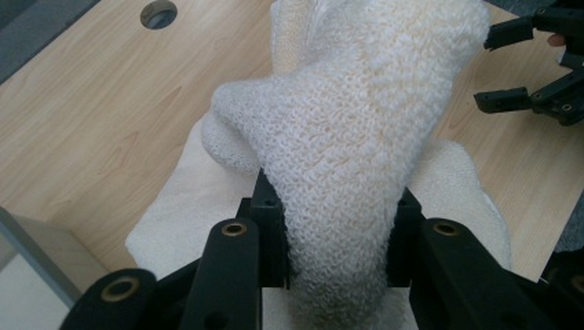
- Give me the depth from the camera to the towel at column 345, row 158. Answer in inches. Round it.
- around 3 inches
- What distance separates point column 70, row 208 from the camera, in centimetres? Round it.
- around 31 centimetres
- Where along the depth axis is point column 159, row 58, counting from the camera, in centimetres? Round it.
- around 37 centimetres
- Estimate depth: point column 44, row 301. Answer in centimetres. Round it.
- around 28 centimetres
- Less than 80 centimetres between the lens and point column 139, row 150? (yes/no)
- yes
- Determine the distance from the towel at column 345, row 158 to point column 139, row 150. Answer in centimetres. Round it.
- around 31 centimetres
